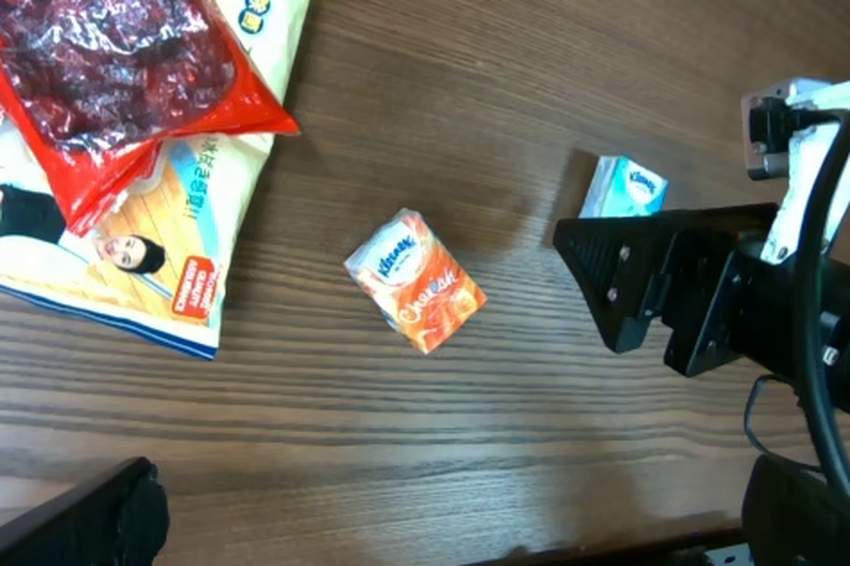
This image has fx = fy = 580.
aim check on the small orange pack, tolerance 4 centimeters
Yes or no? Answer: No.
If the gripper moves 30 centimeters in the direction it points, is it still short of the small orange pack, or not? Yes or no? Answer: No.
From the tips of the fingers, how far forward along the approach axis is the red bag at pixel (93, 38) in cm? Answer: 17.1
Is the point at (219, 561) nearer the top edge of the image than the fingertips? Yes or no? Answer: No.
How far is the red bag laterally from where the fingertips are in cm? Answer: left 13.8
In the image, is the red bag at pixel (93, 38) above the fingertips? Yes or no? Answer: Yes.
